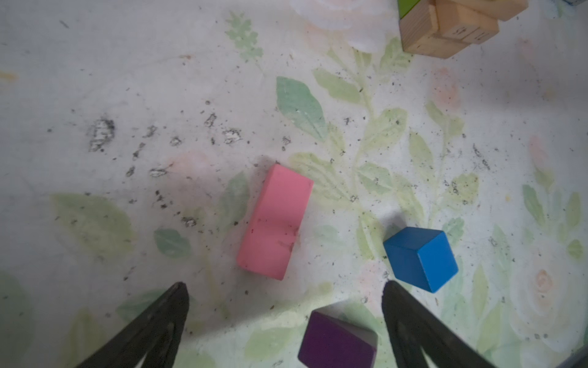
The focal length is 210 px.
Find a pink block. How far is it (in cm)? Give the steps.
Position in the image: (280, 207)
Edges: (252, 213), (298, 229)
Size in pixels = √((298 − 252)² + (229 − 213)²) = 49 px
True size ≈ 3.0 cm
Distance = focal length × true size / size in pixels = 210 × 3.0 / 49 = 12.9 cm
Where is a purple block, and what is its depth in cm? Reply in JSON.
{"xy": [337, 345], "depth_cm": 12.6}
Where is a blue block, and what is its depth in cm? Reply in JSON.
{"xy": [419, 252], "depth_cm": 13.8}
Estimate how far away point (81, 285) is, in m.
0.104
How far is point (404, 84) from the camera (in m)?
0.190
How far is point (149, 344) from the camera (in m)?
0.068
